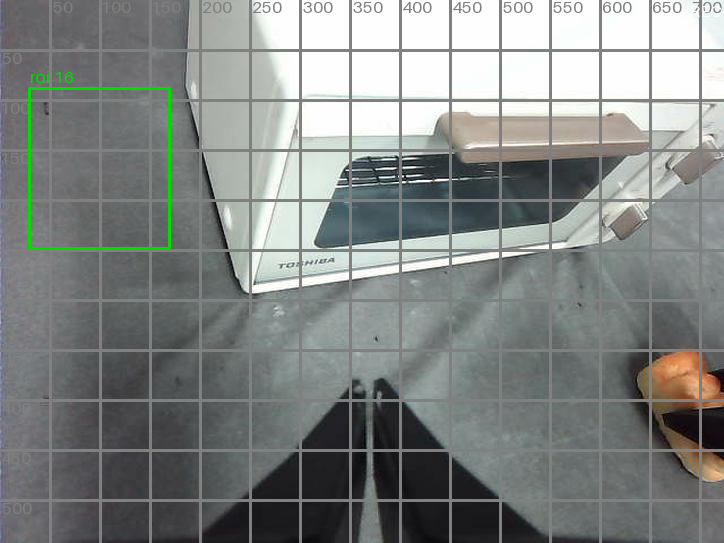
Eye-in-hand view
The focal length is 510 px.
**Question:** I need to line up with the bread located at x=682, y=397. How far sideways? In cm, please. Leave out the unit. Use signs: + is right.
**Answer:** 25.3

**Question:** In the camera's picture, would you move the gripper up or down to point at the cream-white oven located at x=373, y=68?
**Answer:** up

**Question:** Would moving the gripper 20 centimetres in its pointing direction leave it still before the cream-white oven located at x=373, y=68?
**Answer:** No.

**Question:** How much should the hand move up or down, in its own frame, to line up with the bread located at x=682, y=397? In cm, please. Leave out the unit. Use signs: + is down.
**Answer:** 17.0

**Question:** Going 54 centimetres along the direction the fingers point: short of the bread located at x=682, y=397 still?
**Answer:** No.

